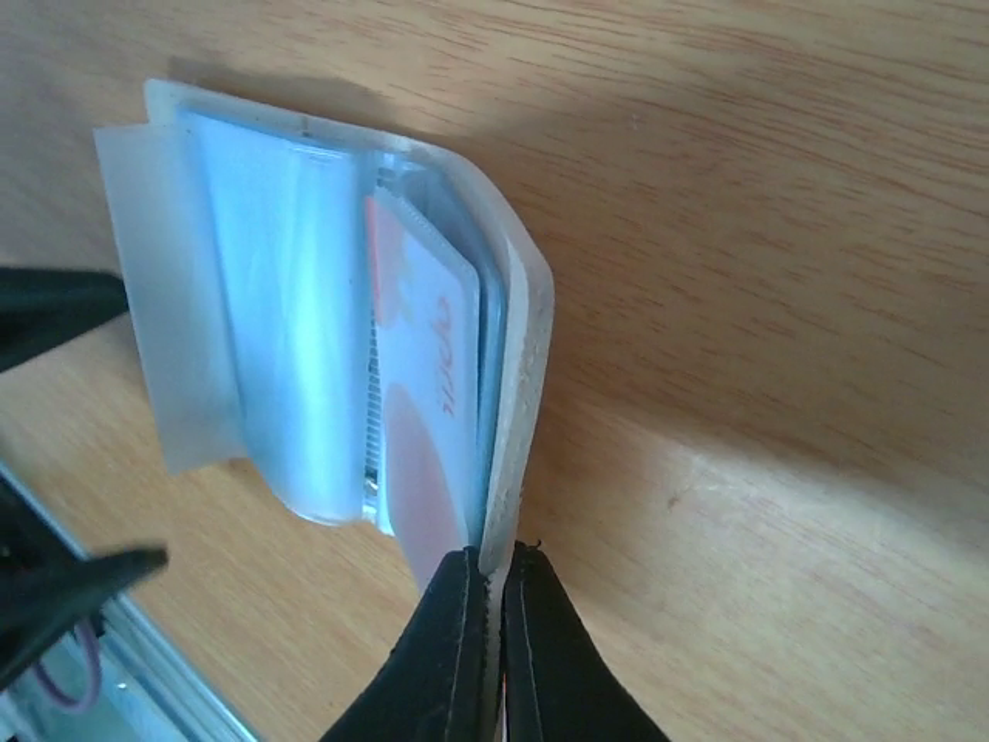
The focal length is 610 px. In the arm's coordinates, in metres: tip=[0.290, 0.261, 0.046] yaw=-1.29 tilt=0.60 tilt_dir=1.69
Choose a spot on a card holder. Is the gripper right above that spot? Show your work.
Card holder: at (244, 217)
Spot straight below the gripper: (594, 482)
Offset right in the picture ≈ -0.087 m
Offset up in the picture ≈ 0.048 m
Picture right, in the arm's axes = (cos(yaw), sin(yaw)) = (cos(-1.29), sin(-1.29)) = (0.277, -0.961)
Picture up, in the arm's axes = (-sin(yaw), cos(yaw)) = (0.961, 0.277)
Move = offset right · picture right + offset up · picture up = -0.087 · (0.277, -0.961) + 0.048 · (0.961, 0.277) = (0.022, 0.097) m
Goal = tip + move = (0.290, 0.261) + (0.022, 0.097) = (0.312, 0.358) m
Length of the move = √(0.022² + 0.097²) = 0.099 m
Lined up (within 0.02 m)? 0.099 ≥ 0.02, so no
